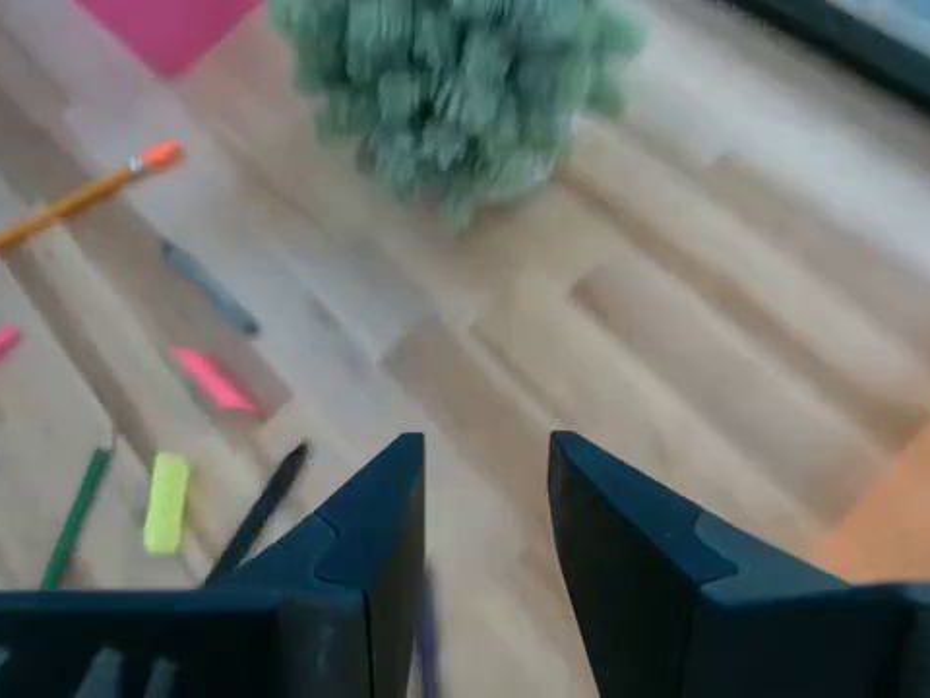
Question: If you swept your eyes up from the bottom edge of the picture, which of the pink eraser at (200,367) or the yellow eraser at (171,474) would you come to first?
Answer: the yellow eraser

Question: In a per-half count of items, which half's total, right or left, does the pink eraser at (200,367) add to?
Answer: left

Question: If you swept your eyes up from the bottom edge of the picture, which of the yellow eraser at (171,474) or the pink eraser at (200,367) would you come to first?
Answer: the yellow eraser

